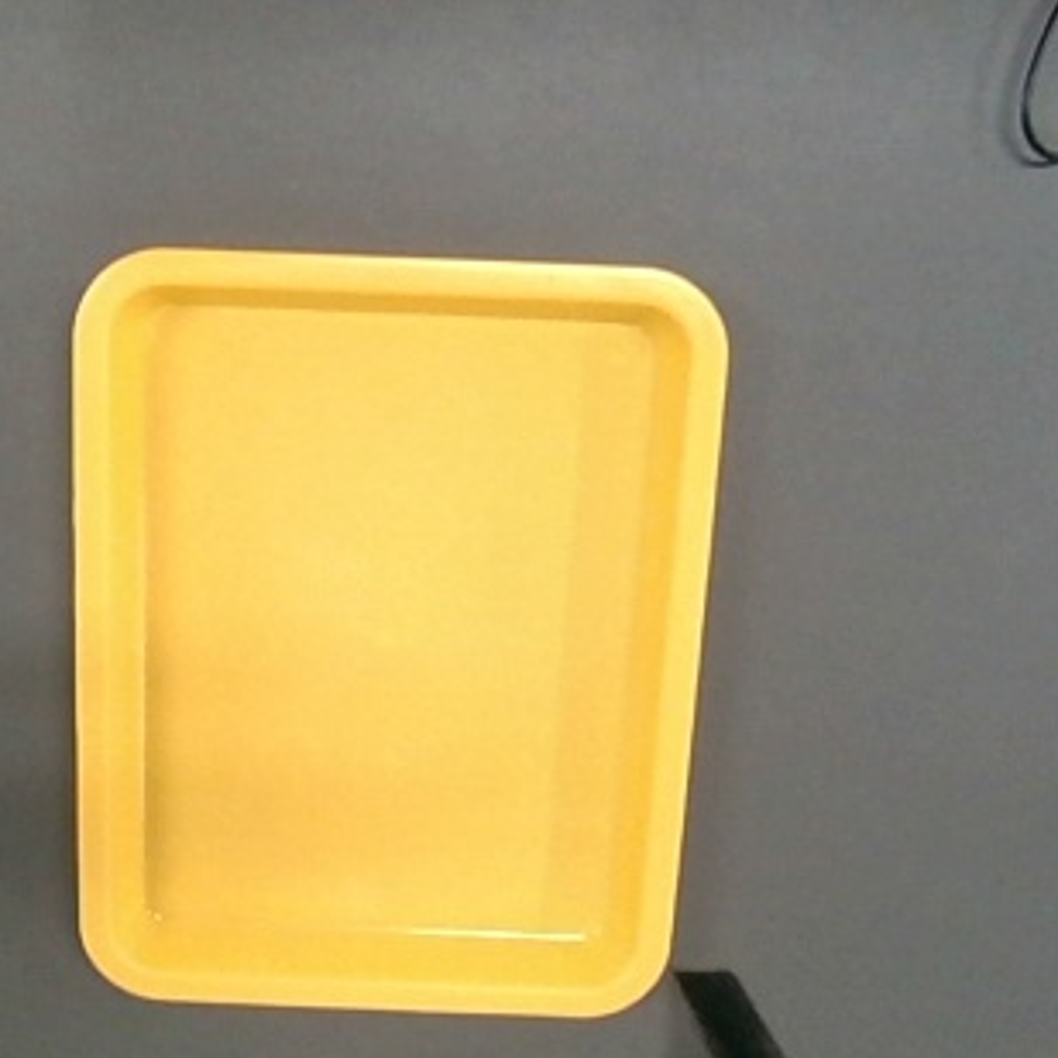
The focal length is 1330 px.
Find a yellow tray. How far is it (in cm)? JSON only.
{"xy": [400, 630], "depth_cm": 58.8}
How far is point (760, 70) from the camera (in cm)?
53.5
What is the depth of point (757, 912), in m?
0.61
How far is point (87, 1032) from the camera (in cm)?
63.8
